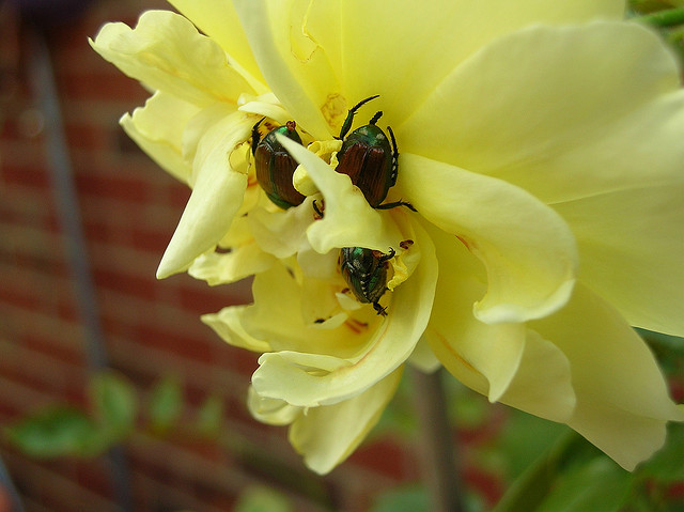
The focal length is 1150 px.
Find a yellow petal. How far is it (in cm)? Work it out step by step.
Position in the image: (559, 112)
Endpoints: (394, 127), (683, 102)
Size in pixels = sqrt((683 - 394)^2 + (127 - 102)^2) = 290 px
True size: about 3.4 cm
Distance = focal length * true size / size in pixels = 1150 * 3.4 / 290 = 13.5 cm
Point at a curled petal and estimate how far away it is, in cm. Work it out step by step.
Position in the image: (374, 354)
Endpoints: (282, 399), (436, 277)
Size in pixels = sqrt((436 - 282)^2 + (399 - 277)^2) = 196 px
True size: about 2.6 cm
Distance = focal length * true size / size in pixels = 1150 * 2.6 / 196 = 15.3 cm
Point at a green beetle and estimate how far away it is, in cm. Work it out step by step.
Position in the image: (370, 158)
Endpoints: (354, 106), (386, 208)
Size in pixels = sqrt((386 - 354)^2 + (208 - 106)^2) = 107 px
True size: about 1.4 cm
Distance = focal length * true size / size in pixels = 1150 * 1.4 / 107 = 15.0 cm
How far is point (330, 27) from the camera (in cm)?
15.2
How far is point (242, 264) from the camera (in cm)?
17.3
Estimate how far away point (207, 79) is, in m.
0.16
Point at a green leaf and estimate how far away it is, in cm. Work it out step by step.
Position in the image: (113, 403)
Endpoints: (103, 372), (124, 434)
Size in pixels = sqrt((124 - 103)^2 + (434 - 372)^2) = 65 px
True size: about 2.2 cm
Distance = focal length * true size / size in pixels = 1150 * 2.2 / 65 = 38.9 cm
